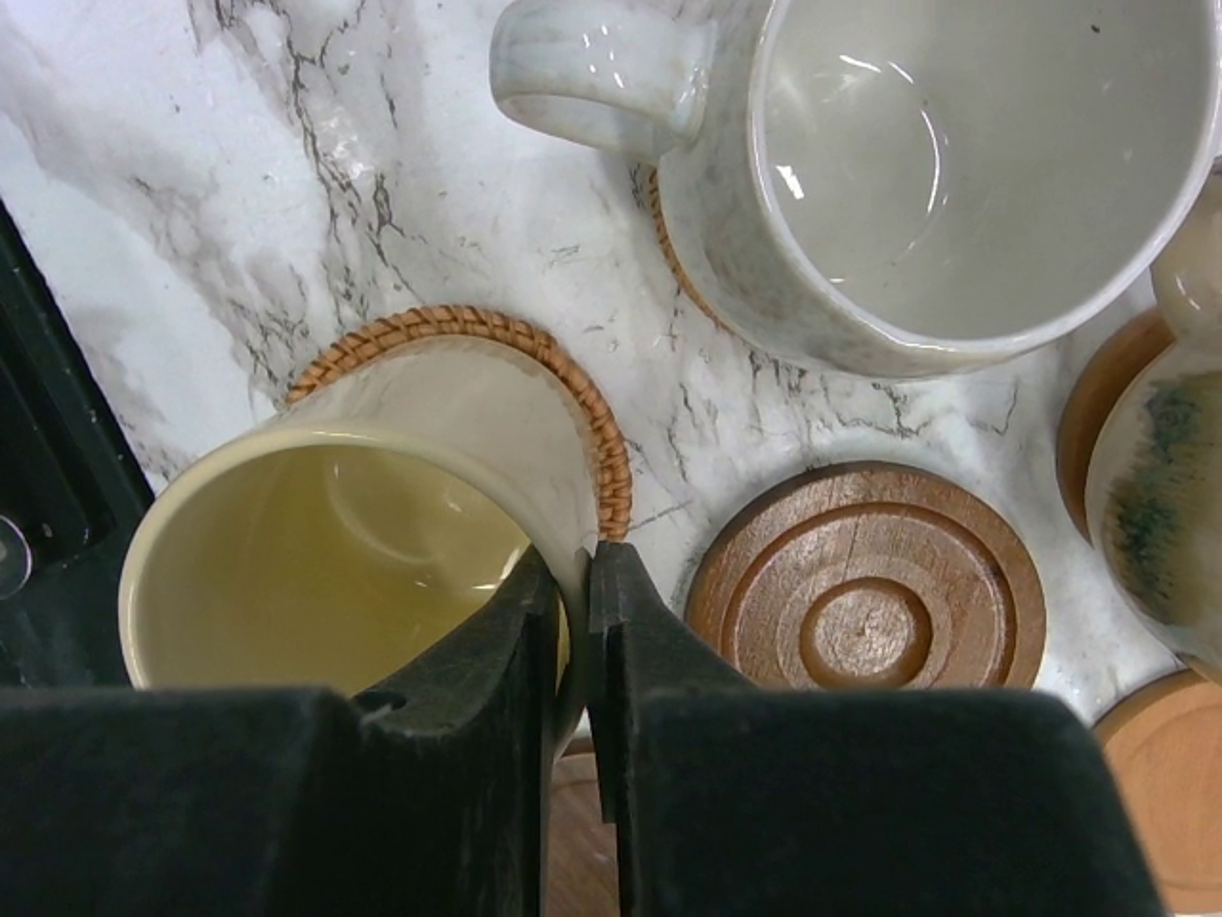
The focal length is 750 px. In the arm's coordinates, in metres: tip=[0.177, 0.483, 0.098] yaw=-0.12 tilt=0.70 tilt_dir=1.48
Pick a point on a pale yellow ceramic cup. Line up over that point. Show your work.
Pale yellow ceramic cup: at (319, 549)
Where the gripper would land: (591, 479)
Error right in the picture ≈ -0.063 m
Error up in the picture ≈ -0.009 m
Picture right, in the arm's axes = (cos(yaw), sin(yaw)) = (cos(-0.12), sin(-0.12)) = (0.993, -0.120)
Picture up, in the arm's axes = (-sin(yaw), cos(yaw)) = (0.120, 0.993)
Move = error right × picture right + error up × picture up = -0.063 × (0.993, -0.120) + (-0.009) × (0.120, 0.993) = (-0.064, -0.001) m
Target = tip + move = (0.177, 0.483) + (-0.064, -0.001) = (0.113, 0.482) m
Distance to move = √((-0.064)² + (-0.001)²) = 0.064 m
Lined up before moving (within 0.02 m)? 0.064 ≥ 0.02, so no
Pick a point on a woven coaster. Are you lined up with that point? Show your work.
Woven coaster: at (371, 342)
Where the gripper would land: (591, 479)
Error right in the picture ≈ -0.062 m
Error up in the picture ≈ 0.040 m
Picture right, in the arm's axes = (cos(yaw), sin(yaw)) = (cos(-0.12), sin(-0.12)) = (0.993, -0.120)
Picture up, in the arm's axes = (-sin(yaw), cos(yaw)) = (0.120, 0.993)
Move = error right × picture right + error up × picture up = -0.062 × (0.993, -0.120) + 0.040 × (0.120, 0.993) = (-0.057, 0.047) m
Target = tip + move = (0.177, 0.483) + (-0.057, 0.047) = (0.120, 0.530) m
Distance to move = √((-0.057)² + 0.047²) = 0.074 m
Lined up (within 0.02 m)? 0.074 ≥ 0.02, so no
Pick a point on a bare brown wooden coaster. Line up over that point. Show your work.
Bare brown wooden coaster: at (867, 574)
Where the gripper would land: (591, 479)
Error right in the picture ≈ 0.083 m
Error up in the picture ≈ -0.029 m
Picture right, in the arm's axes = (cos(yaw), sin(yaw)) = (cos(-0.12), sin(-0.12)) = (0.993, -0.120)
Picture up, in the arm's axes = (-sin(yaw), cos(yaw)) = (0.120, 0.993)
Move = error right × picture right + error up × picture up = 0.083 × (0.993, -0.120) + (-0.029) × (0.120, 0.993) = (0.079, -0.039) m
Target = tip + move = (0.177, 0.483) + (0.079, -0.039) = (0.256, 0.444) m
Distance to move = √(0.079² + (-0.039)²) = 0.088 m
Lined up before moving (within 0.02 m)? 0.088 ≥ 0.02, so no
